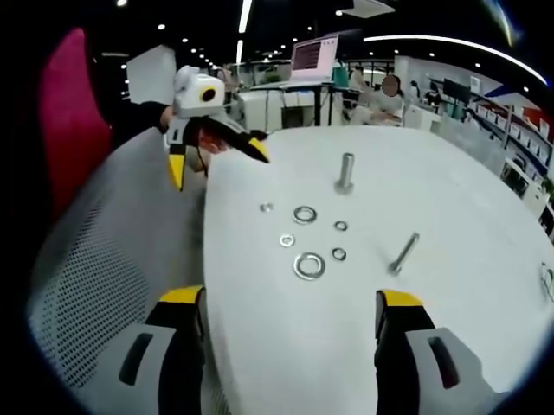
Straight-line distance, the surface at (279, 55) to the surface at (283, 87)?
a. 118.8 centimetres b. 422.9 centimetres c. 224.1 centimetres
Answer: b.
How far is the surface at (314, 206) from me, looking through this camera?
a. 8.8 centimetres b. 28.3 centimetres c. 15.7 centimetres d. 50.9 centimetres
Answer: b.
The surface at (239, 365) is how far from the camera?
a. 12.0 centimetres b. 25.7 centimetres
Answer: a.
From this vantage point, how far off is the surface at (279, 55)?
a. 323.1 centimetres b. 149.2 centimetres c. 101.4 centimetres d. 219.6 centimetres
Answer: a.
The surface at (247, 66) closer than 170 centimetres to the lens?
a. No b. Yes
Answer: a.
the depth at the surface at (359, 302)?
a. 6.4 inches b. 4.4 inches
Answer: a.
